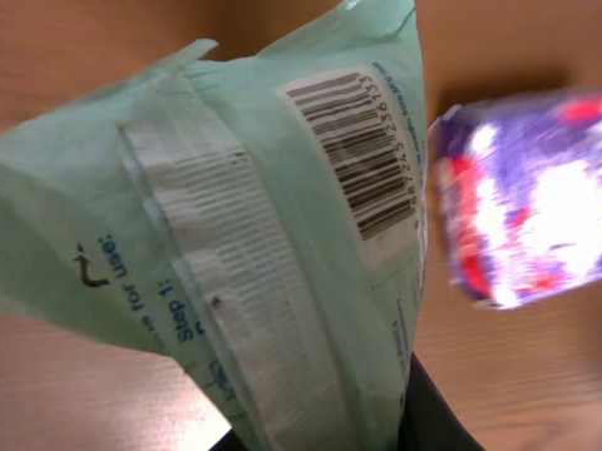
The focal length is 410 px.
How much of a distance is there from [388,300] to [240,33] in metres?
0.224

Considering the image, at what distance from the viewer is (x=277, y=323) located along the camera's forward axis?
0.216 feet

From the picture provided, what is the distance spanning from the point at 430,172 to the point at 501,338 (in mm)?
146

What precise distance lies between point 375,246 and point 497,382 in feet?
0.993

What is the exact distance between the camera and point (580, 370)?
0.330 metres

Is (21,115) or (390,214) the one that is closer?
(390,214)

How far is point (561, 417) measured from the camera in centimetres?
33.0

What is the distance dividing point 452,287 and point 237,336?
265mm

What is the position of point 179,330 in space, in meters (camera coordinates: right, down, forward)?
(-0.019, 0.017, 0.067)

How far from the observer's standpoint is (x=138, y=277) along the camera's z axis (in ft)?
0.230

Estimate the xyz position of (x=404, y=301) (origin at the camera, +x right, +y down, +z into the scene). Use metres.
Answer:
(0.020, 0.015, 0.078)

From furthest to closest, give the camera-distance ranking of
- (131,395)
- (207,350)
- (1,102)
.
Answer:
(131,395) → (1,102) → (207,350)

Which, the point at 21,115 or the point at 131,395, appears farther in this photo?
the point at 131,395

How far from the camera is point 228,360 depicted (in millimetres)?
63

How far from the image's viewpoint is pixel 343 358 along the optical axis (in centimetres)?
6.8

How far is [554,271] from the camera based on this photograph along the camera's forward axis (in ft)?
0.812

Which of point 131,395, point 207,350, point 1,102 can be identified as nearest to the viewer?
point 207,350

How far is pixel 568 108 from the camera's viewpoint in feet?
0.790

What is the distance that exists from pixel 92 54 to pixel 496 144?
235 mm

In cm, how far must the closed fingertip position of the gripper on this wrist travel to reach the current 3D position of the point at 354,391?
2.8

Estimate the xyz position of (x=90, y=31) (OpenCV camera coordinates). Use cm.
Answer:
(-11.5, -10.7, 23.4)

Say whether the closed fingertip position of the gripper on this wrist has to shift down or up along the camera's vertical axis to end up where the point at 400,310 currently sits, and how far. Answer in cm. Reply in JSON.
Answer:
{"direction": "up", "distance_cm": 1.8}

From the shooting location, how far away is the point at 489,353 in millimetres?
309

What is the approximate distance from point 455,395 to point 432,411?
28.1cm

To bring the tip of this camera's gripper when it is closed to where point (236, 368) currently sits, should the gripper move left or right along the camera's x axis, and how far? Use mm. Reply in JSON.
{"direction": "left", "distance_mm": 18}

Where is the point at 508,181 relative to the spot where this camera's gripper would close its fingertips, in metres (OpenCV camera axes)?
(0.117, -0.061, 0.139)

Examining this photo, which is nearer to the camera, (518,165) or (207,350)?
(207,350)
